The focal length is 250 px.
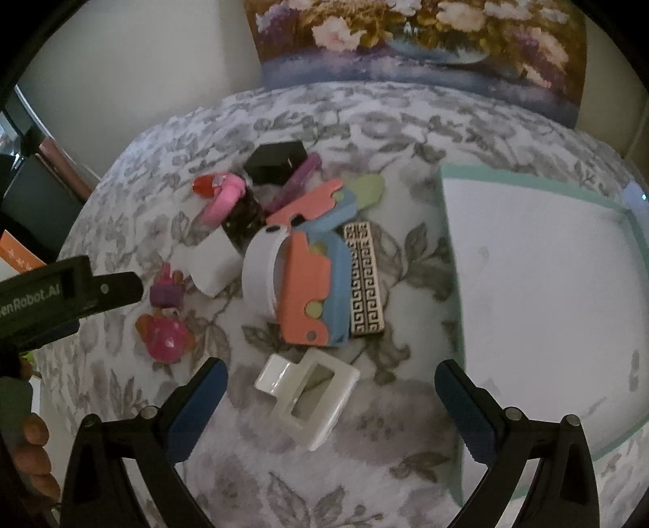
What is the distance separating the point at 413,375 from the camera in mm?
140

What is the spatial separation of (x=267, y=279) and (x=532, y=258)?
0.195 metres

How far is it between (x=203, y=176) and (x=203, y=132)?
19.0 centimetres

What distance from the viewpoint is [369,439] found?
12.9cm

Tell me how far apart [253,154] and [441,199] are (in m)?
0.183

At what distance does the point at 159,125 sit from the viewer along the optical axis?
45.2 cm

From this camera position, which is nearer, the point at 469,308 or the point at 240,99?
the point at 469,308

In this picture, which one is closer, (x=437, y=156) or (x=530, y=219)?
(x=530, y=219)

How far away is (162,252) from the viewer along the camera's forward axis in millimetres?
225

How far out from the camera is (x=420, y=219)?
0.599 ft

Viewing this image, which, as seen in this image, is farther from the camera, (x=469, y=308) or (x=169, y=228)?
(x=169, y=228)

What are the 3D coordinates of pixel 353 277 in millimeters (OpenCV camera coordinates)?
(16, -5, 157)

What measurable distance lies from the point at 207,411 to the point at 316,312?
0.080 meters

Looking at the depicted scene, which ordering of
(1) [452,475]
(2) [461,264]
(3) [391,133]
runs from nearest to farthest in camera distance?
(1) [452,475] < (2) [461,264] < (3) [391,133]

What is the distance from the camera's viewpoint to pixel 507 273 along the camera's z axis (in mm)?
148

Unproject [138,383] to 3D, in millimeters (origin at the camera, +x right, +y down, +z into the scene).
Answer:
(-176, 90, 169)

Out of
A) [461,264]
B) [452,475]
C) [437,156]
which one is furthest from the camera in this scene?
[437,156]

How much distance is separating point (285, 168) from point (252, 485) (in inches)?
10.05

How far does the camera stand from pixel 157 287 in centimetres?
15.9

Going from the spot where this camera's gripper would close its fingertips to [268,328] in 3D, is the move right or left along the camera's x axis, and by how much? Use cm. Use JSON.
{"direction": "left", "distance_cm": 4.3}

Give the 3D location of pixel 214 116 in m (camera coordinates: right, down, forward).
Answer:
(-0.217, -0.322, 0.356)

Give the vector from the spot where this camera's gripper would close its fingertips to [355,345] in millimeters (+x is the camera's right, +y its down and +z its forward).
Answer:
(16, 1, 25)

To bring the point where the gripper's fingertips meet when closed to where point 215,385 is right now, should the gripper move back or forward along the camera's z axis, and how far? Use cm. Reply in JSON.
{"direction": "back", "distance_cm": 3.9}

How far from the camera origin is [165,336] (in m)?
0.141

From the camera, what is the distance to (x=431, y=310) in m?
0.154

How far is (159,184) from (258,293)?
309 mm

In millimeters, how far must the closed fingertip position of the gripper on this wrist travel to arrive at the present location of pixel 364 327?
28
